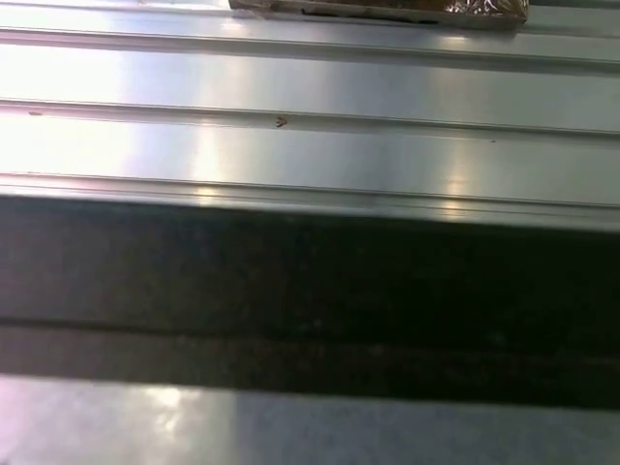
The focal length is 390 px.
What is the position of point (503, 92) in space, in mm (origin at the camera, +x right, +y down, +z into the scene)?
(105, -78, 205)

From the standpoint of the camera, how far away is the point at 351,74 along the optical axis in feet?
0.679

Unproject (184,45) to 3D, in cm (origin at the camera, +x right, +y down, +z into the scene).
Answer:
(-6.7, -10.5, 20.8)

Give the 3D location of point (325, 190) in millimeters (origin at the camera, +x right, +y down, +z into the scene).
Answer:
(10, -24, 202)

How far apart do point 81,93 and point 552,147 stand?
25.5cm

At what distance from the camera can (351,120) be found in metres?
0.206

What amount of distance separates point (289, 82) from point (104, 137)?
0.103 m

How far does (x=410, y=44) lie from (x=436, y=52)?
0.049 feet

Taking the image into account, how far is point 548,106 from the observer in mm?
205

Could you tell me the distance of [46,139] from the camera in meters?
0.203

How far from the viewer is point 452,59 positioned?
20.7 cm

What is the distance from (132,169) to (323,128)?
0.103 m

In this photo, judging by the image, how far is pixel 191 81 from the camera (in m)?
0.207

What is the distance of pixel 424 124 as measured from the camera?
205mm

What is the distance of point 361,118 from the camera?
206 millimetres

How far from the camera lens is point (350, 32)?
0.208 meters

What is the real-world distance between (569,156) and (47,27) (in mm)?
291

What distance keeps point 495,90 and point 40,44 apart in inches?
9.80
